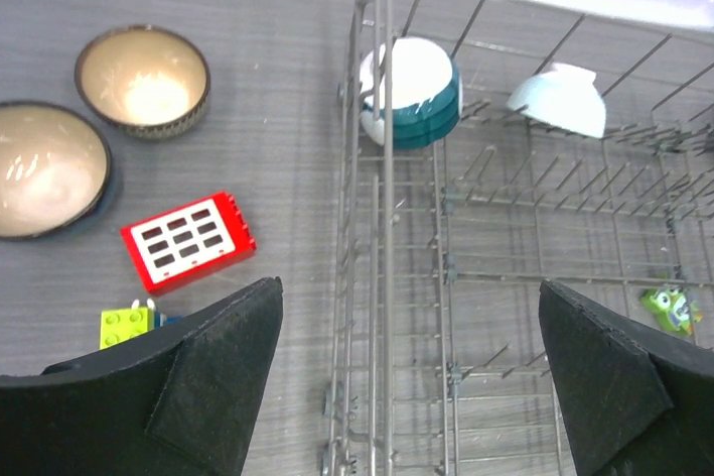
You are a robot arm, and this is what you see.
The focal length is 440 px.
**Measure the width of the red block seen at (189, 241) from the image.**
6.8 cm.

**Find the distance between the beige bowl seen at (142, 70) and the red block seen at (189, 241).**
19.1 cm.

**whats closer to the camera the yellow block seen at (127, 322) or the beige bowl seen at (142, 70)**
The yellow block.

